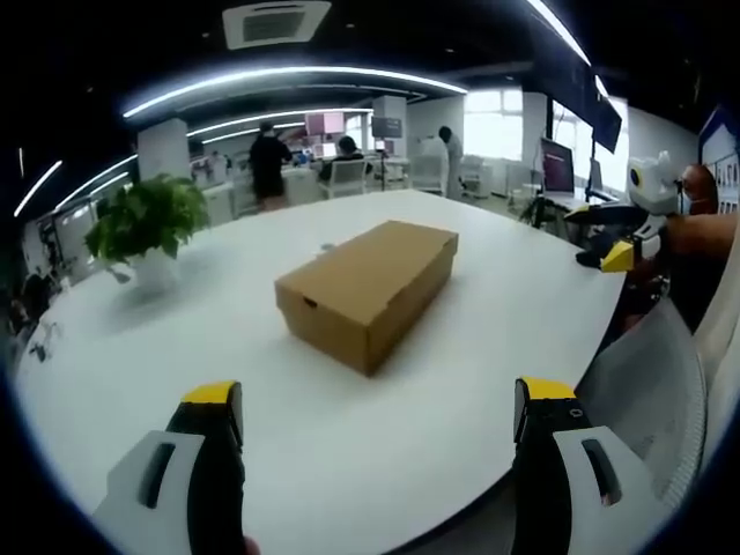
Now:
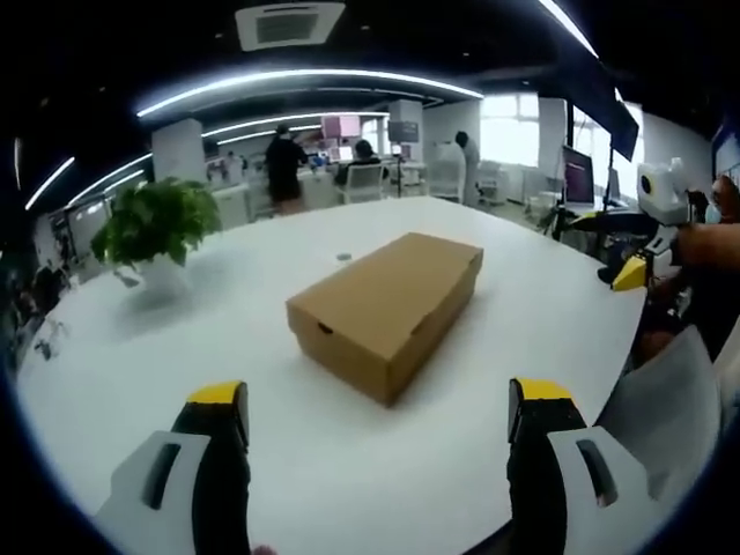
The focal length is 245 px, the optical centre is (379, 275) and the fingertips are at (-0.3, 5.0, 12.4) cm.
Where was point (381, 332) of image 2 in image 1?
[360, 303]
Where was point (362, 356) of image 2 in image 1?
[342, 324]
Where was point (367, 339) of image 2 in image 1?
[347, 309]
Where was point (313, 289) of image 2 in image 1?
[299, 270]
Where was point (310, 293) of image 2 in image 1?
[296, 273]
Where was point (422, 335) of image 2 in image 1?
[399, 307]
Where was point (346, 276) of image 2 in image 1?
[328, 259]
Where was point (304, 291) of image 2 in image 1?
[291, 272]
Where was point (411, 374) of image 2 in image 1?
[389, 345]
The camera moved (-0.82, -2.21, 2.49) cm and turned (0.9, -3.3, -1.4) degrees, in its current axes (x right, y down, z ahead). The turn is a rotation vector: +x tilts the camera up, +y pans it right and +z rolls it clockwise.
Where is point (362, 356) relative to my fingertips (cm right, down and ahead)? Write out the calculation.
Same point in image 1: (342, 324)
Lens distortion: too large to triangulate
Depth ≈ 22.6 cm
Right of the camera ≈ -1.6 cm
Down from the camera ≈ 7.8 cm
From the fingertips = (right, down, depth) - fingertips = (-1.6, 7.8, 22.6) - (-0.3, 5.0, 12.4) = (-1.3, 2.8, 10.2) cm
Between the fingers? no
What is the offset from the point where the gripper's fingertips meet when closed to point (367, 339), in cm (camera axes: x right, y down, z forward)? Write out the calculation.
Same point in image 1: (347, 309)
Lens distortion: small
Corrected for the turn = (347, 309) rotated by (-0.9, 3.3, 1.4) degrees = (360, 312)
Disparity in y = 312 - 339 = -27 px
Pixels from centre = 312 - 275 = 37 px
Depth = (focal length × move down - pixels from centre × move ahead) / disparity = (245 × (-2.21) - 37 × 2.49) / (-27) = (-541.45 - 92.13) / (-27) = -633.58 / (-27) = 23.5 cm
Right of the camera = (x - centre x) × depth / focal length = (367 - 379) × 23.5 / 245 = -1.2 cm
Down from the camera = (y - centre y) × depth / focal length = (339 - 275) × 23.5 / 245 = 6.1 cm
From the fingertips = (right, down, depth) - fingertips = (-1.2, 6.1, 23.5) - (-0.3, 5.0, 12.4) = (-0.9, 1.1, 11.1) cm
Between the fingers? no
